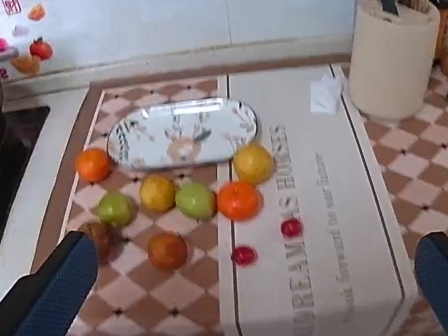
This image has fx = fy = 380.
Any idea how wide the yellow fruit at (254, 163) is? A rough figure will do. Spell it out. Six centimetres.
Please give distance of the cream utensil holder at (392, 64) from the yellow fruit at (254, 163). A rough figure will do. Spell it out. Twenty-eight centimetres.
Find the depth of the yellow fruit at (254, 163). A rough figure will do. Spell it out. Fifty-eight centimetres.
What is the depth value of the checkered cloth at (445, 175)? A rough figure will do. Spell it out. Fifty-nine centimetres.
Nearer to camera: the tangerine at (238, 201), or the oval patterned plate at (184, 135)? The tangerine.
